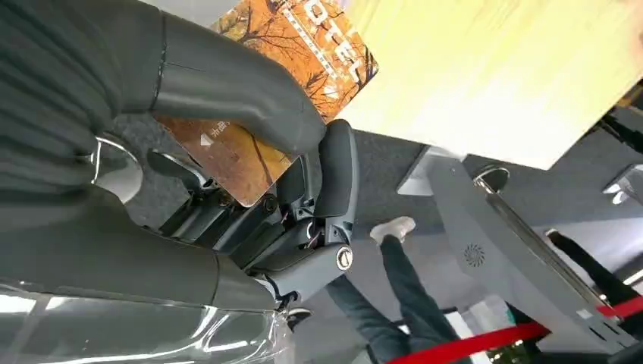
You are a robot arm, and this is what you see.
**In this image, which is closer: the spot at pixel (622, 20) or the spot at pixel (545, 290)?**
spot at pixel (622, 20)

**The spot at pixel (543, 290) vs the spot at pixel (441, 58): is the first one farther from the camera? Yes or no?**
yes

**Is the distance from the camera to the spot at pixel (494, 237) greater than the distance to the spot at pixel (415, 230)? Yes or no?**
no

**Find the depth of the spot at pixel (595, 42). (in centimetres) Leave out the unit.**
34

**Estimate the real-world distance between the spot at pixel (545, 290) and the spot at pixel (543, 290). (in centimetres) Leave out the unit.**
1

